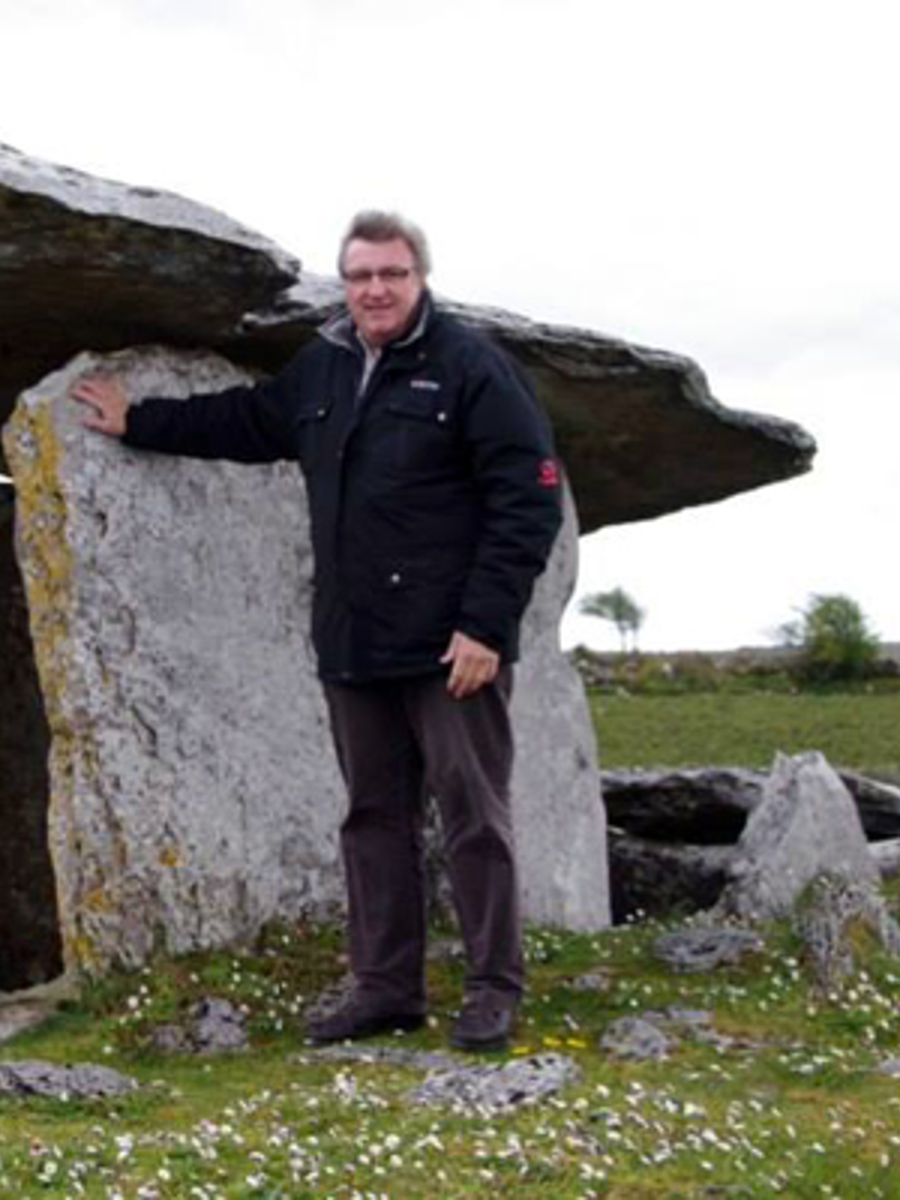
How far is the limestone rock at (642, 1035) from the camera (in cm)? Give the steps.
Endpoints: (600, 1040), (675, 1040)
Real span ~ 31.8 cm
Apparent span = 675 - 600 = 75 px
Focal length ~ 1900 px
Distance = focal length * real span / apparent span = 1900 * 31.8 / 75 = 805.6 cm
